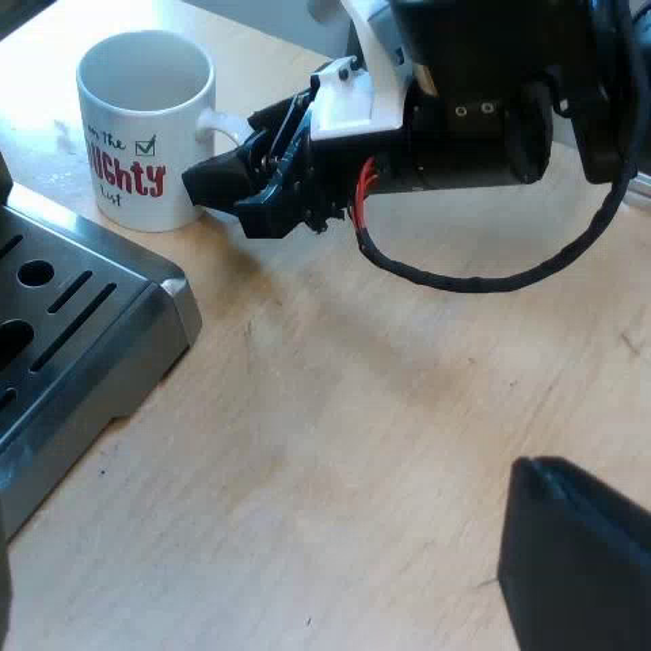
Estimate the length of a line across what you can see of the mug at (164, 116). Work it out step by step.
Physical size ≈ 12.0 cm
Opposite edges: (149, 30), (184, 226)
Size in pixels = sqrt((184 - 149)^2 + (226 - 30)^2) = 199 px
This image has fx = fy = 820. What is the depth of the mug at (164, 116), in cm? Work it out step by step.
Depth = focal length * physical size / size in pixels = 820 * 12.0 / 199 = 49.4 cm
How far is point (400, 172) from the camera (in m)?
0.40
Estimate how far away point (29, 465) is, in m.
0.38
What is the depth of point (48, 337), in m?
0.41
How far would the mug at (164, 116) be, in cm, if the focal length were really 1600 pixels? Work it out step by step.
Depth = focal length * physical size / size in pixels = 1600 * 12.0 / 199 = 96.5 cm
